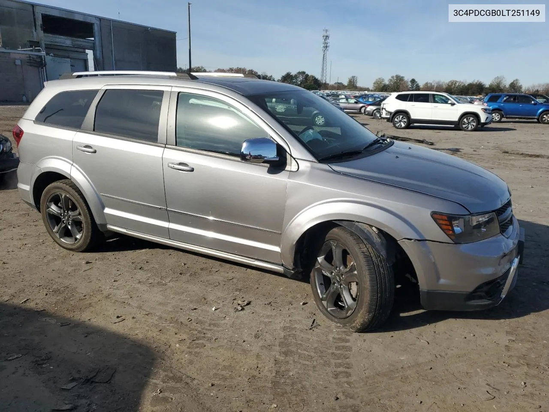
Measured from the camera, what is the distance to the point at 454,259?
3.01 metres

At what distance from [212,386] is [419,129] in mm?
20755

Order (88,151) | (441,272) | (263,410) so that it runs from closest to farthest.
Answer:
(263,410)
(441,272)
(88,151)

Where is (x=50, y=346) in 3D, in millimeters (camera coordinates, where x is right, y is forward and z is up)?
(-1581, 3119, -991)

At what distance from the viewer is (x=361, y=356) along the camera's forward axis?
120 inches

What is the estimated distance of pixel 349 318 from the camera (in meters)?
3.30

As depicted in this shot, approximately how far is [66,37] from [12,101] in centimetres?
1131

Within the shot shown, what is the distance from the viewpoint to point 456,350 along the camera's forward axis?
310 centimetres

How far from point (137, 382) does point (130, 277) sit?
1.63m

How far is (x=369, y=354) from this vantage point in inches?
121

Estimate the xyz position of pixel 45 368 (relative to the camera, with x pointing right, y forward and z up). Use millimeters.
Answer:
(-1491, 2881, -1055)

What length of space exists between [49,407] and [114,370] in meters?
0.42

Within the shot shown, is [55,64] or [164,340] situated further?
[55,64]

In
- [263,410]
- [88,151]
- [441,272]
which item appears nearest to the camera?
[263,410]

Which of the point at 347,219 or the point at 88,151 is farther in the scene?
the point at 88,151

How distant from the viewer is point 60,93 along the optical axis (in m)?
4.84

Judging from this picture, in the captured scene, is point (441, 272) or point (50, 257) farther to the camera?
point (50, 257)

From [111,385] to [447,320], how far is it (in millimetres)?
2500

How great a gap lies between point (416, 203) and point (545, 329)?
1440 millimetres

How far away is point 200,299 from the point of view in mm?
3820

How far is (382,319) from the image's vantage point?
3.22 meters

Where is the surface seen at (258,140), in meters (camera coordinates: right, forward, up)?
(-0.12, 3.42, 0.51)

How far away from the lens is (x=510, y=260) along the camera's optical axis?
3211 millimetres
